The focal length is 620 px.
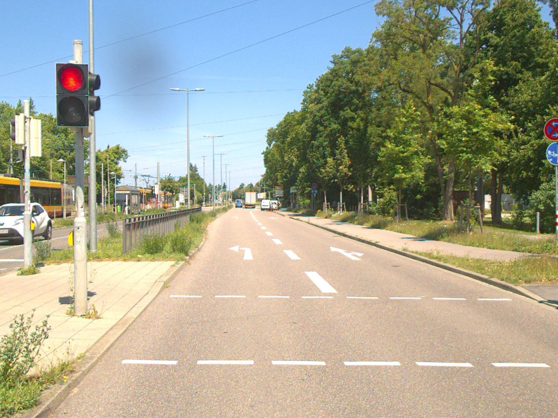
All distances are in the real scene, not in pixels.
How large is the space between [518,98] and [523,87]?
0.91 m

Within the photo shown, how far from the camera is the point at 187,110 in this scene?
4120cm

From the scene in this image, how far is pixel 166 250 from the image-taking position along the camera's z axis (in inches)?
657

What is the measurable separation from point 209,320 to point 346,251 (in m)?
11.5

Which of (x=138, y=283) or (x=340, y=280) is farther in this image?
(x=340, y=280)

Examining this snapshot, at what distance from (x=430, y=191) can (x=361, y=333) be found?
3744 centimetres

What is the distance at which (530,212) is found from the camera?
101ft

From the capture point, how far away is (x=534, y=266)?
12260 millimetres

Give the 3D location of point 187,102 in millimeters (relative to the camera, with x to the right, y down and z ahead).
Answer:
(-6213, -6865, 41304)

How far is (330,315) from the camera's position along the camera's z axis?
8.30 meters

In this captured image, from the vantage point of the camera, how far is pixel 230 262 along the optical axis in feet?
50.1

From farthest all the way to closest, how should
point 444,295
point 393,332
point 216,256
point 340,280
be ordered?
point 216,256
point 340,280
point 444,295
point 393,332

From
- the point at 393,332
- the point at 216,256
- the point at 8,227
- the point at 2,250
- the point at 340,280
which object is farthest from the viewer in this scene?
the point at 8,227

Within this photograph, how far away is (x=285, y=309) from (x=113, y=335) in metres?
2.76

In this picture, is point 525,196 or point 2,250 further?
point 525,196

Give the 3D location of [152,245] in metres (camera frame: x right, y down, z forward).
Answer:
(-3.15, 0.88, 15.27)

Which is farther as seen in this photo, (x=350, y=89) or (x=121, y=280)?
(x=350, y=89)

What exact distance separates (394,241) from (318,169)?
37.3m

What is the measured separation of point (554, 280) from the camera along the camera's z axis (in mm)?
11116

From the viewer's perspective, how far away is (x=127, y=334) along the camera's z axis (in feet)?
22.8

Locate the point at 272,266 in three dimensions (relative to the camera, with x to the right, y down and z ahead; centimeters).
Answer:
(-15, 129, 1449)

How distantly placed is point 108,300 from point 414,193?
37.0 metres

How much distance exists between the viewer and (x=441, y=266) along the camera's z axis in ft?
48.1
